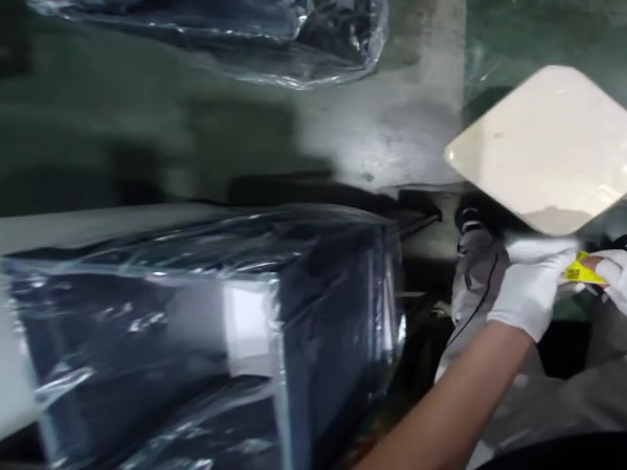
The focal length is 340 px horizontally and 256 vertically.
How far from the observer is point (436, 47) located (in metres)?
0.952

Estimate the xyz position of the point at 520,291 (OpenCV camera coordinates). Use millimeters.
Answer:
(174, 85, 321)

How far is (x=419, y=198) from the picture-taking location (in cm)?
120.8

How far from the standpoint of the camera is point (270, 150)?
4.675 feet

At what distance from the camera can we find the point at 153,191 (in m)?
1.761

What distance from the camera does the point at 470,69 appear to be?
2.997 ft

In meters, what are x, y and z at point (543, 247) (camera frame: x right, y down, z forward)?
(0.711, 0.101, 1.122)

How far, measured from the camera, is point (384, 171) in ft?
4.044

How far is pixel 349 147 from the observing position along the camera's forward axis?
4.117 feet

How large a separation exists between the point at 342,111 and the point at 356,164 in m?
0.217

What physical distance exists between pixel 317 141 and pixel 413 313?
0.801 metres

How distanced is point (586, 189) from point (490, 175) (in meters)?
0.163

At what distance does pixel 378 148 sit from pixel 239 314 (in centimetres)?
67.8

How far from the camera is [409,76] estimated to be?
1.029 metres

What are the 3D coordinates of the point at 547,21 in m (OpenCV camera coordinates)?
(0.515, -0.782, 0.736)

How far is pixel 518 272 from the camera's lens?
1.155 ft
